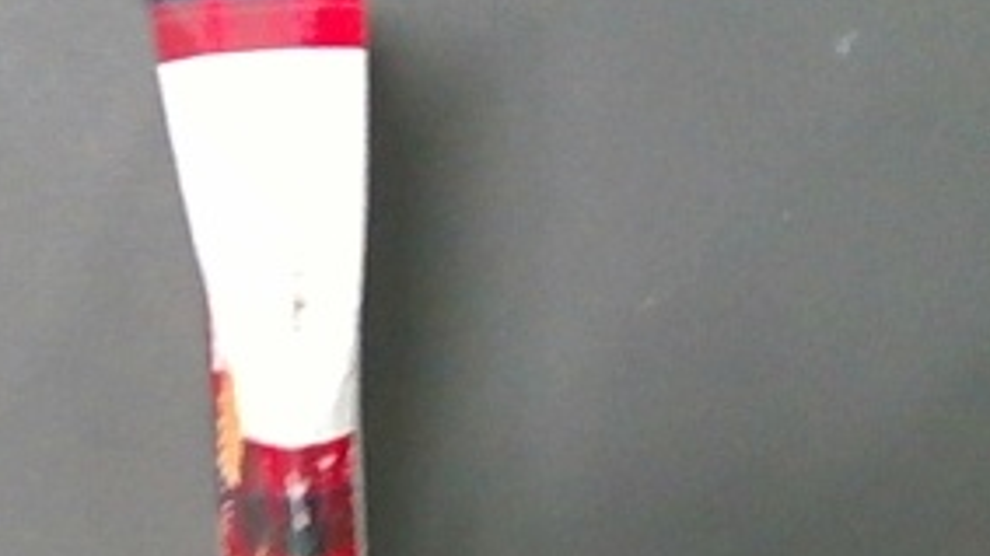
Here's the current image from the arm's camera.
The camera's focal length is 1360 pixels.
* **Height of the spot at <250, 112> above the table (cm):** 10.8
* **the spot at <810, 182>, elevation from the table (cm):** 0.0
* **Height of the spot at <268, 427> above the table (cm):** 10.7
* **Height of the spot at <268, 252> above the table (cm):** 10.7
